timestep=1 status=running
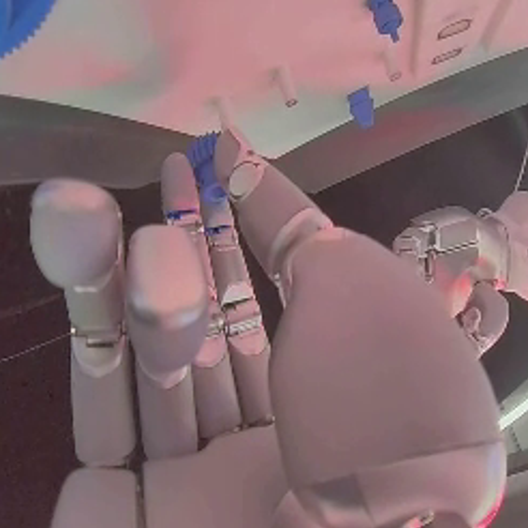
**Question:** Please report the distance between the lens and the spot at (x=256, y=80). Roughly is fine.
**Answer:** 17 cm, roughly.

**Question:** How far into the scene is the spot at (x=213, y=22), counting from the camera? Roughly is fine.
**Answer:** Its depth is about 11 cm.

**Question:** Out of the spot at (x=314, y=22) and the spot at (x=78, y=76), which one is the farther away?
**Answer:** It would be the spot at (x=314, y=22).

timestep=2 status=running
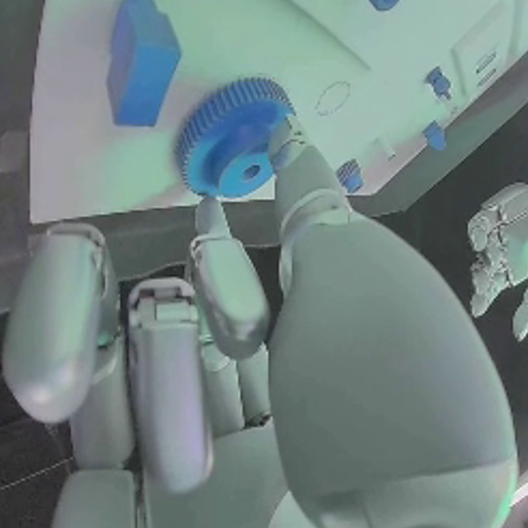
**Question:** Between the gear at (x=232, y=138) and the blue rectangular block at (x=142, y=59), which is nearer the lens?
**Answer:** the blue rectangular block

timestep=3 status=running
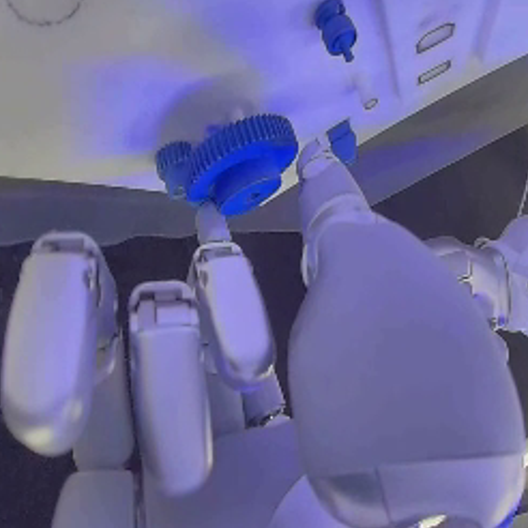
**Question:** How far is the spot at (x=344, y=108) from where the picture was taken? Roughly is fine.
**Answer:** 18 cm or so.

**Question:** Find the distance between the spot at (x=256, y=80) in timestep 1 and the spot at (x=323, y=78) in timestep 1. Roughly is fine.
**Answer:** About 5 cm.

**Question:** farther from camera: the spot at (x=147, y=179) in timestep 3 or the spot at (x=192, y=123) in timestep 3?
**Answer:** The spot at (x=147, y=179) in timestep 3 lies farther out.

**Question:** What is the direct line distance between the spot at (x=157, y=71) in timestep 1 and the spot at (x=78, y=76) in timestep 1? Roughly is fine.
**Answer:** 4 cm or so.

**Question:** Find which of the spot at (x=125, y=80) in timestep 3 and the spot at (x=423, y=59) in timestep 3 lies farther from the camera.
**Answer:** Farther: the spot at (x=423, y=59) in timestep 3

